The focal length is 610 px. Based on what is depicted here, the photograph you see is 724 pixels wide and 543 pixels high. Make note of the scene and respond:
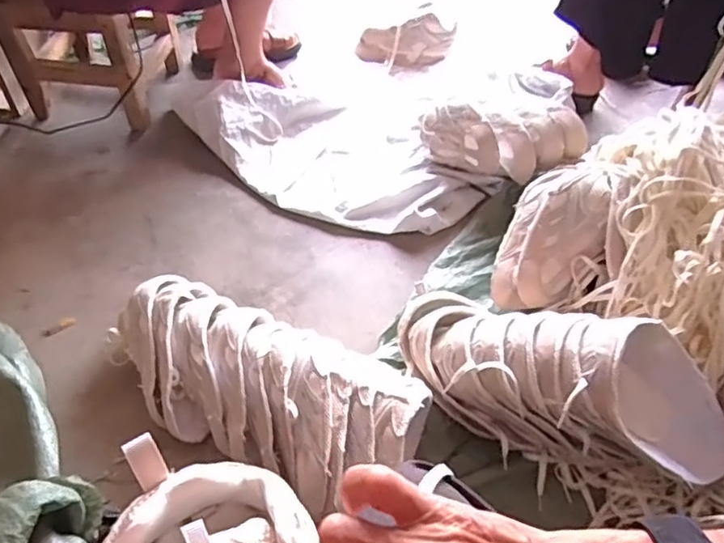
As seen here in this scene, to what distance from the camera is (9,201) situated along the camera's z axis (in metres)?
1.202

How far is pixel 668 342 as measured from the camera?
31.20 inches

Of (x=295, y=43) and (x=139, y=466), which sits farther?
(x=295, y=43)

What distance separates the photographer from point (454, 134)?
1196 millimetres

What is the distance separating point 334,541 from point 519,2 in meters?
2.091

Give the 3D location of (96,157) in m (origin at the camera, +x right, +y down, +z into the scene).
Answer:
(-0.565, -0.243, 1.286)

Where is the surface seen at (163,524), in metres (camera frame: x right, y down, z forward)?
(-0.103, 0.131, 0.311)

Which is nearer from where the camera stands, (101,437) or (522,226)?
(101,437)

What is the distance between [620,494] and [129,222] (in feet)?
3.125

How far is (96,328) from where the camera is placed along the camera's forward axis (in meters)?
0.972

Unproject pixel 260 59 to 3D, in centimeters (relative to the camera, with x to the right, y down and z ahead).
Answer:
(-22.0, -45.6, 131.6)

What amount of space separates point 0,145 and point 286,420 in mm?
980

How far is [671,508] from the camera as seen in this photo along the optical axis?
2.659 ft

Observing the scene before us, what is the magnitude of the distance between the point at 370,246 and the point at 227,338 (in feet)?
1.307

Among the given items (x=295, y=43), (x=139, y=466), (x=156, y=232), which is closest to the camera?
(x=139, y=466)

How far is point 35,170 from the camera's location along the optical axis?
49.47 inches

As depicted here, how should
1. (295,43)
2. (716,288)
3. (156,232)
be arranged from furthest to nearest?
1. (295,43)
2. (156,232)
3. (716,288)

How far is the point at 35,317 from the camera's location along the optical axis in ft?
3.247

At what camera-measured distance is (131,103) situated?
4.278ft

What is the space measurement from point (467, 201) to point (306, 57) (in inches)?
24.91

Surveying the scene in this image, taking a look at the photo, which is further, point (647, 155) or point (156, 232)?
point (156, 232)

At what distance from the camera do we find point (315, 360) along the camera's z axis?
81.1cm

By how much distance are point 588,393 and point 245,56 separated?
983mm
